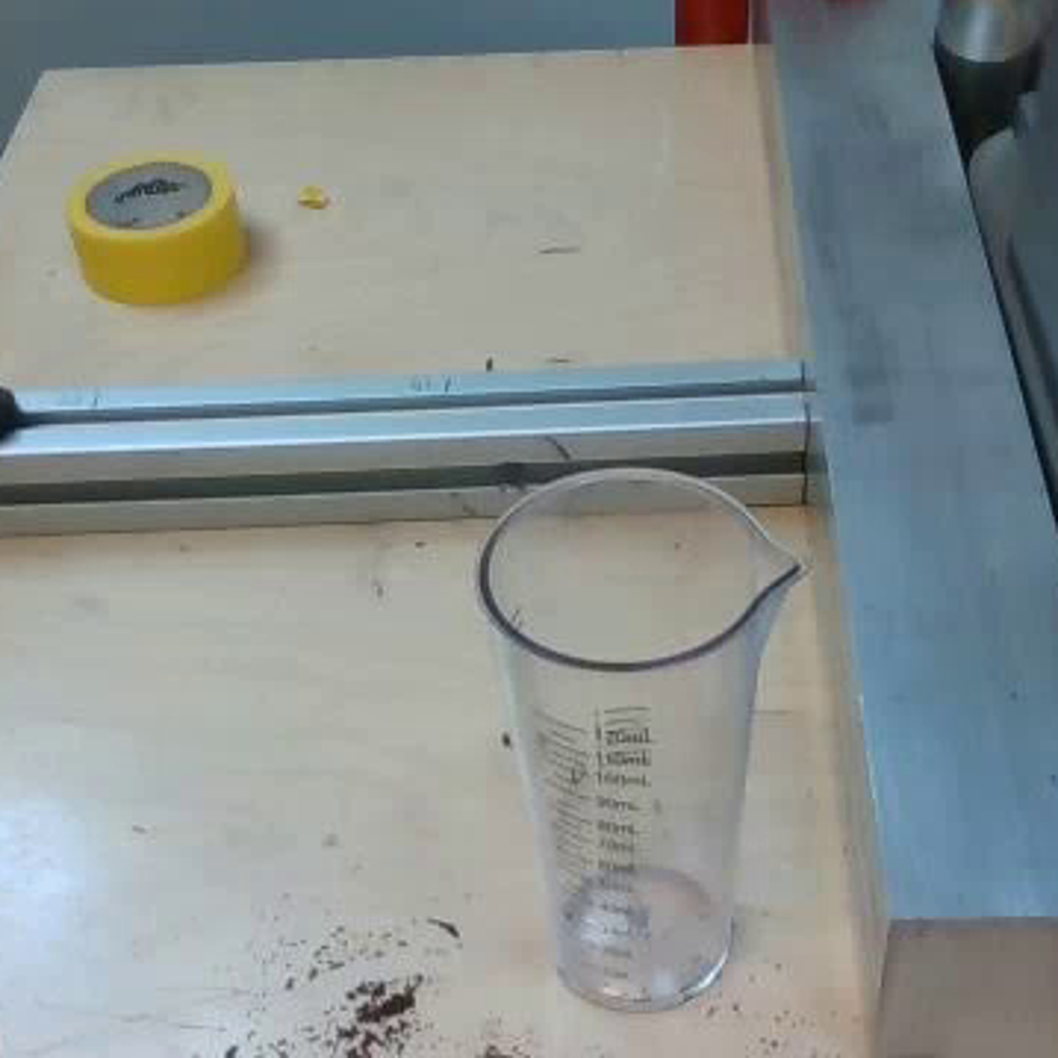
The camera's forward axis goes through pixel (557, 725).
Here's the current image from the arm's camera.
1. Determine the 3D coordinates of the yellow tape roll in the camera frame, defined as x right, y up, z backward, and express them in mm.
(-131, 162, -587)
